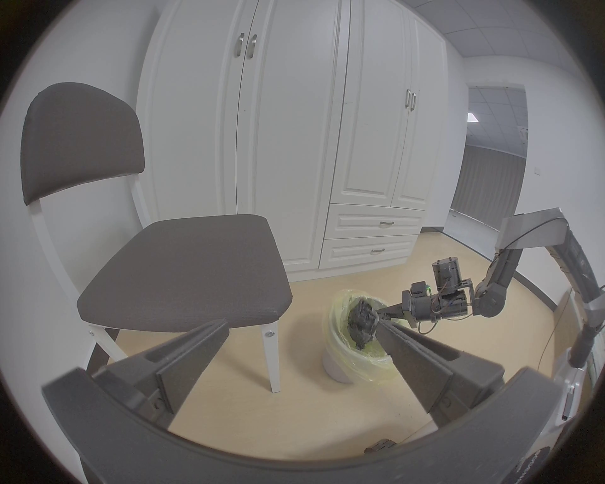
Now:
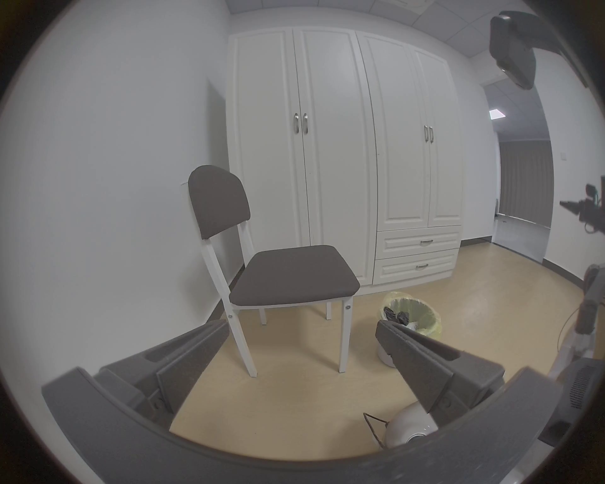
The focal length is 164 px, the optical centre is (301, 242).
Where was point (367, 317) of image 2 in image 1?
[311, 312]
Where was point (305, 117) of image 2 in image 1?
[254, 41]
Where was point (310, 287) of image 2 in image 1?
[190, 298]
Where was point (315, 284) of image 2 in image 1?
[201, 292]
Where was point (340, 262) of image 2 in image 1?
[266, 243]
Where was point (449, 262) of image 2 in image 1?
[406, 249]
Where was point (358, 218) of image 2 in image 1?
[307, 183]
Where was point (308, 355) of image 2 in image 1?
[232, 366]
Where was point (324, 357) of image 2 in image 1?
[252, 370]
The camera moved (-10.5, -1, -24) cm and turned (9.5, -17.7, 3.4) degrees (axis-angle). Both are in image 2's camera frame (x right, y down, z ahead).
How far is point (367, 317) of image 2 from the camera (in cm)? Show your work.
Match in image 1: (311, 312)
Lens distortion: too large to triangulate
Depth ≈ 85.1 cm
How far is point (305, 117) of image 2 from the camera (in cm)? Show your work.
Match in image 1: (254, 41)
Lens distortion: too large to triangulate
Depth ≈ 71.3 cm
